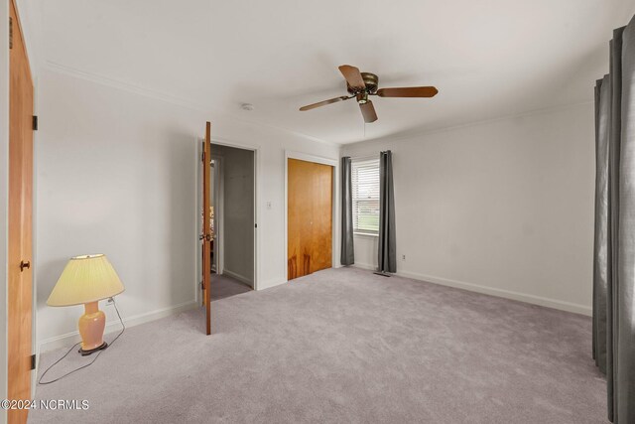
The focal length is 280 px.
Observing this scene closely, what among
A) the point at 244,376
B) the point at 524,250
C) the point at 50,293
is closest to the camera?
the point at 244,376

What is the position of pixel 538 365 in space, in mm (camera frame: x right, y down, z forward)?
(1652, 1151, 2131)

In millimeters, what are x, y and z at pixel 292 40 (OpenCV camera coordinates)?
(-179, -1213, 2012)

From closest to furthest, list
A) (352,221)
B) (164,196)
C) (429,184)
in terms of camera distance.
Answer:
1. (164,196)
2. (429,184)
3. (352,221)

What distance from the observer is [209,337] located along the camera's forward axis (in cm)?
257

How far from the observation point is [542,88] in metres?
2.84

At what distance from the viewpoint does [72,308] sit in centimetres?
246

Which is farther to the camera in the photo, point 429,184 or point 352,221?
point 352,221

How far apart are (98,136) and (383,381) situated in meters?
3.12

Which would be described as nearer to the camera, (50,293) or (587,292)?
(50,293)

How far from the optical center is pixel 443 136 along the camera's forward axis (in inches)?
168

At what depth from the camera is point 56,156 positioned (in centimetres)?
237

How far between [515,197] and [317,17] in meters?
3.32

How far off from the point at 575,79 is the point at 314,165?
3375 mm

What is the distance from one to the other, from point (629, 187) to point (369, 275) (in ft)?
12.2

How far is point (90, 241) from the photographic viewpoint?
2561 mm

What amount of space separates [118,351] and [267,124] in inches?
120

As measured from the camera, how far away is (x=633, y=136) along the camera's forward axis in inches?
51.4

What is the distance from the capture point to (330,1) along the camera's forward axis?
1636 millimetres

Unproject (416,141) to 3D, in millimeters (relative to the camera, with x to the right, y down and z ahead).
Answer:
(1583, -1130, 4566)

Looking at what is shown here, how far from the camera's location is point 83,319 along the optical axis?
227 cm

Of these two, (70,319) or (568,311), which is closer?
(70,319)

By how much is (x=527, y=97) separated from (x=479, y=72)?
1.02m
